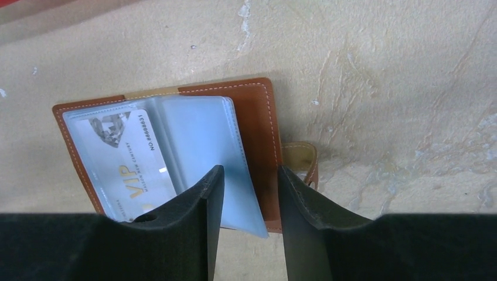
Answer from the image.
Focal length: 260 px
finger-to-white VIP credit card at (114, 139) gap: 94 mm
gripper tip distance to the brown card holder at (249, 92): 46 mm
